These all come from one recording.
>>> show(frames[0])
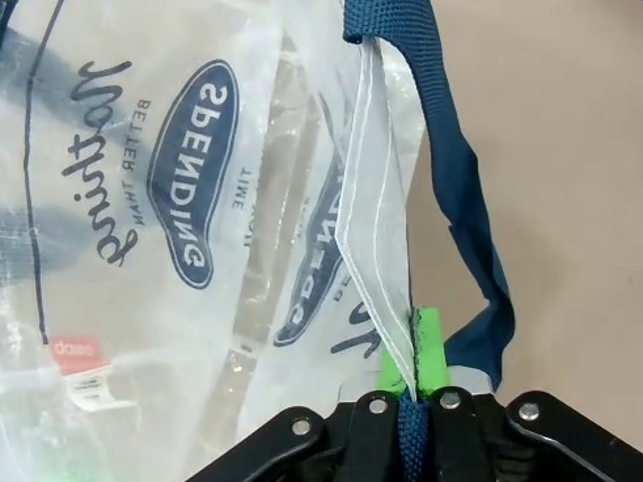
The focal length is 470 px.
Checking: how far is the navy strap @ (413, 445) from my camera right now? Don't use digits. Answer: ten centimetres
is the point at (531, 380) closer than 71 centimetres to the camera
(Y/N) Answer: Y
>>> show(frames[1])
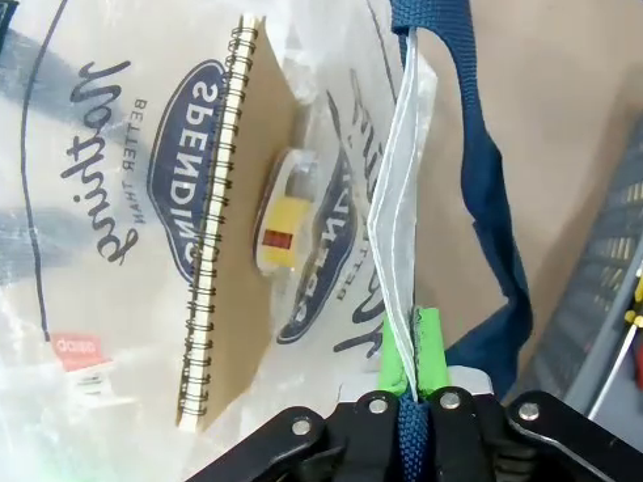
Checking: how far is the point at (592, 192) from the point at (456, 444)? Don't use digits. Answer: thirty-one centimetres
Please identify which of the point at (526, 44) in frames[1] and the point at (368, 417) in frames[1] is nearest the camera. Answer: the point at (368, 417) in frames[1]
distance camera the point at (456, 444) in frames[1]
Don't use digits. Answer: nine centimetres
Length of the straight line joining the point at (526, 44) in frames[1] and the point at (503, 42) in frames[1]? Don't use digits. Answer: two centimetres
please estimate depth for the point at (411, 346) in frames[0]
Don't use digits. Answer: twelve centimetres
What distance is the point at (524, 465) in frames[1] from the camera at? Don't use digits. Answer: nine centimetres
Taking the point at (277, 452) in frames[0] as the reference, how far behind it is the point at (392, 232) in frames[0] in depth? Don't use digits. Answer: four centimetres
